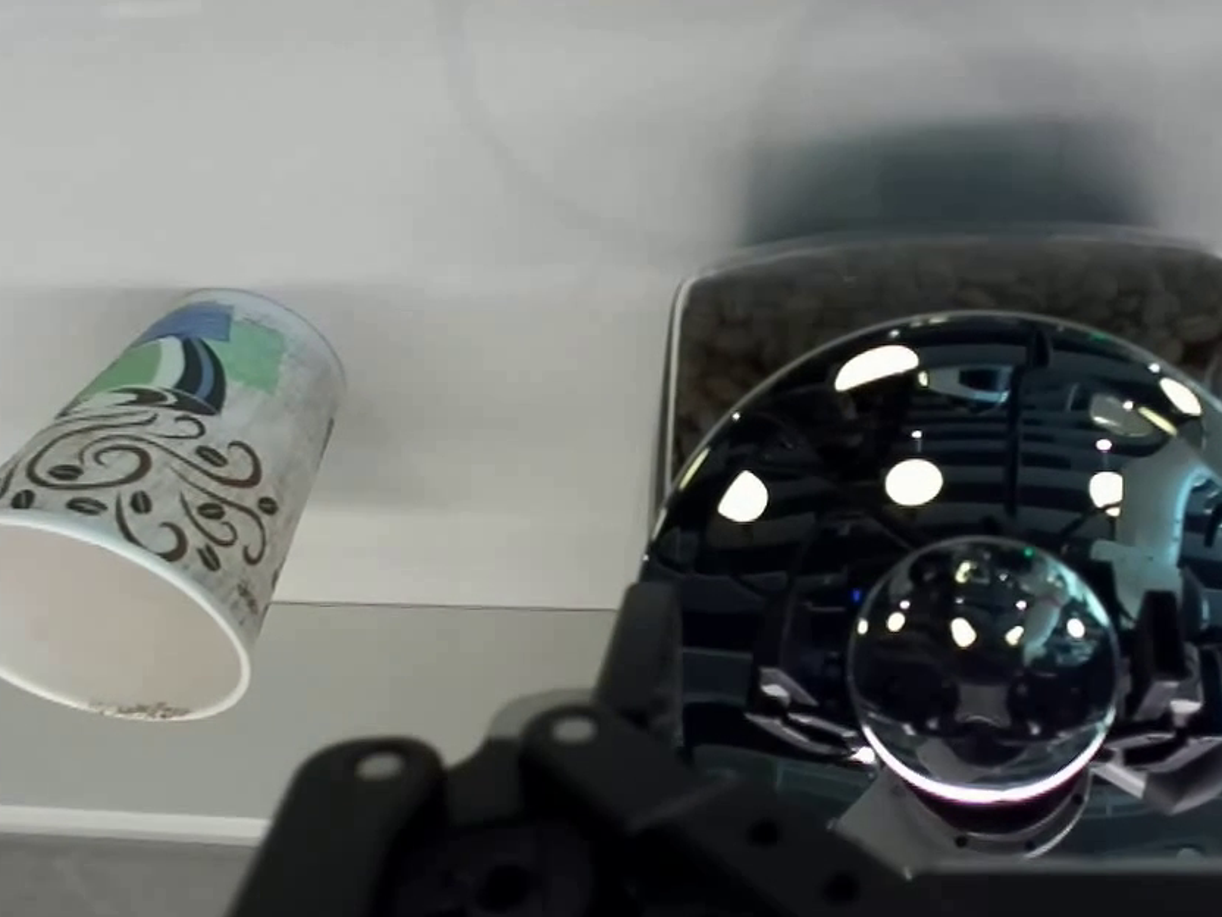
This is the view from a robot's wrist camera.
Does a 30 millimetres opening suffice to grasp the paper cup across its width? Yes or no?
No
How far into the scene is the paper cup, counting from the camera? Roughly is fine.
311 millimetres
